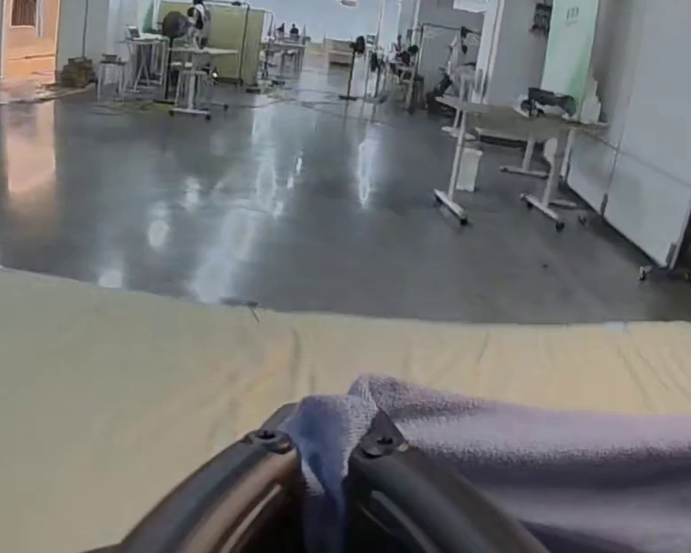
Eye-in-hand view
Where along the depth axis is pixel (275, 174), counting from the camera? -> About 3.52 m
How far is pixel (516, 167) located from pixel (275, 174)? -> About 2.60 m
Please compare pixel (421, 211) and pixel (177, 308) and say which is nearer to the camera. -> Pixel (177, 308)
